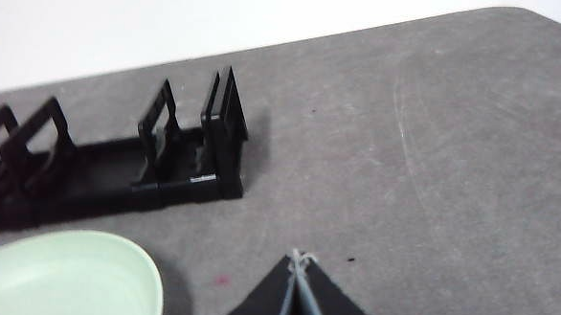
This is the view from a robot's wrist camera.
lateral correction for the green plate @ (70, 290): left
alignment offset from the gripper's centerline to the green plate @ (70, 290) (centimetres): 16.2 to the left, 11.1 down
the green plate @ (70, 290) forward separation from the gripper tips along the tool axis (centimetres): 14.3
